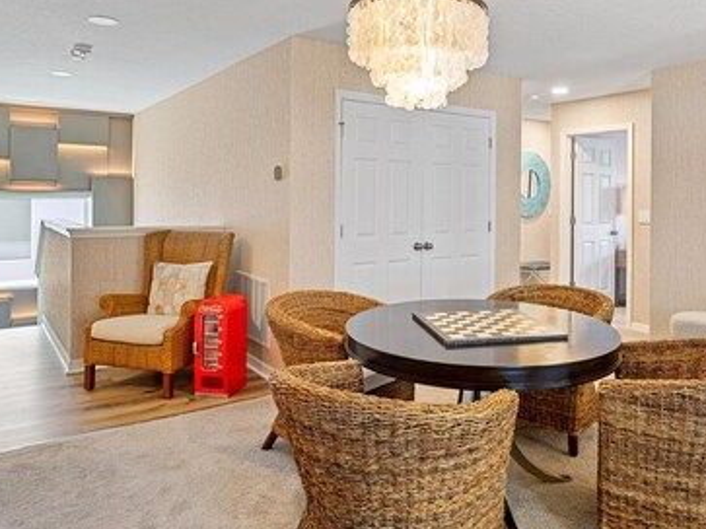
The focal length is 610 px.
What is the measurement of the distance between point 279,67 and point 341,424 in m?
3.35

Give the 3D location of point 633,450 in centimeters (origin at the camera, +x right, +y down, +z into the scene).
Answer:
(94, 62, 202)

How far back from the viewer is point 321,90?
167 inches

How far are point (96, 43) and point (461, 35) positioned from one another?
3.25 m

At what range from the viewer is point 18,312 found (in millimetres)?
7539

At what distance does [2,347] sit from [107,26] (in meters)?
3.18

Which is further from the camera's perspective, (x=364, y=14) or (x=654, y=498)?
(x=364, y=14)

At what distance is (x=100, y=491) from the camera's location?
2864 millimetres

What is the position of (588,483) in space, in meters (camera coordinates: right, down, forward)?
(1.07, 0.98, 2.76)

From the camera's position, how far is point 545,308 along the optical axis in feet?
9.56

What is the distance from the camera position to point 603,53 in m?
4.29

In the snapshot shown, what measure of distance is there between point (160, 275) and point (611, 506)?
3593 millimetres

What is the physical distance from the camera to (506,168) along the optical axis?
524 cm

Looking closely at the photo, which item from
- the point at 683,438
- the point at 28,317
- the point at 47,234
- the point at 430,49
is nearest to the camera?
the point at 683,438

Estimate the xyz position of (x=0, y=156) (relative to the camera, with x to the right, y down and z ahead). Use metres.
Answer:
(-4.07, -1.29, 7.37)

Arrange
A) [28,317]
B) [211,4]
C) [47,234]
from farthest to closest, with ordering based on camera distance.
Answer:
[28,317] → [47,234] → [211,4]

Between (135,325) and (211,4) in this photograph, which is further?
(135,325)

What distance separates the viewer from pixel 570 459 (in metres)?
3.01

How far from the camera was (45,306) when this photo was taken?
20.4 ft

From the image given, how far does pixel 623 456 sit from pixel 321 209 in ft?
8.99

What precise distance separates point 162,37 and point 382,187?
6.17ft

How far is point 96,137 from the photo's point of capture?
7.90 m

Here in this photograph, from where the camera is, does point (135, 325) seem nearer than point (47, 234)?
Yes
